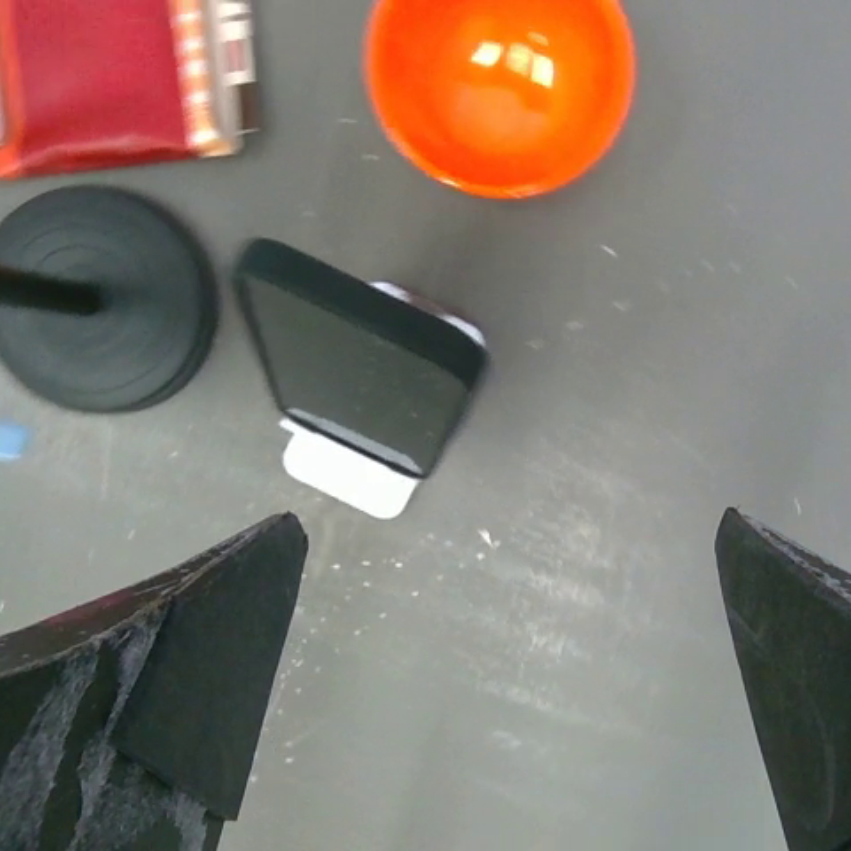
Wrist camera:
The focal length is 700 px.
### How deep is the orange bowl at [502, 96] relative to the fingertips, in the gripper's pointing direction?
249 millimeters

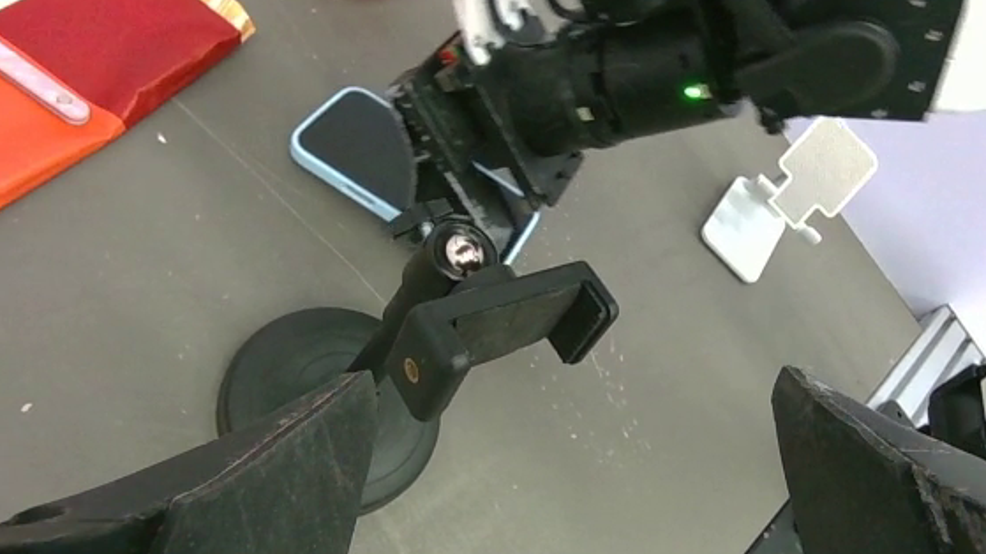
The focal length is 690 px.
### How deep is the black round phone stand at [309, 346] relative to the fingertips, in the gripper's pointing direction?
132 millimeters

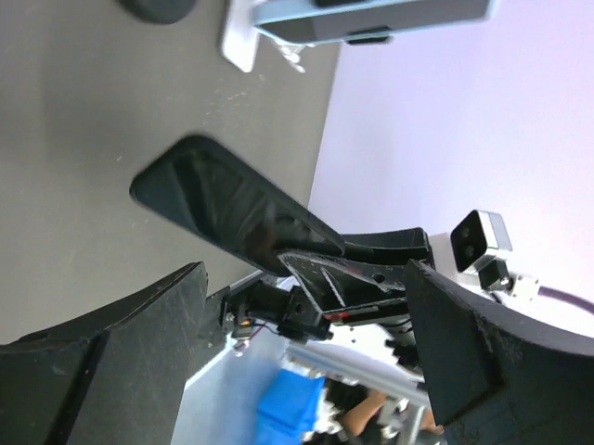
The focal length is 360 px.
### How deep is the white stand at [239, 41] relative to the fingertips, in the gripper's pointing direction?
344 millimeters

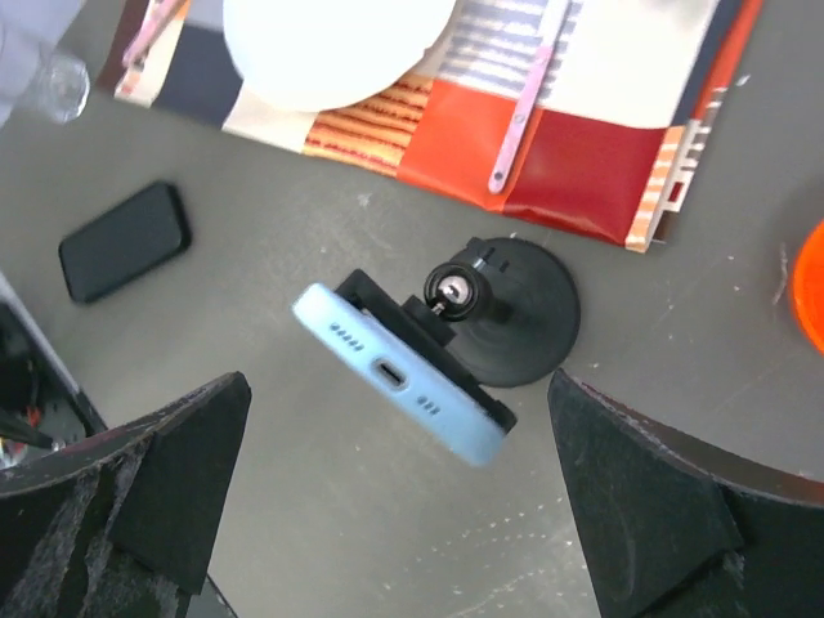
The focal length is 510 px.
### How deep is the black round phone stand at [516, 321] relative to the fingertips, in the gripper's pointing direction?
149 millimeters

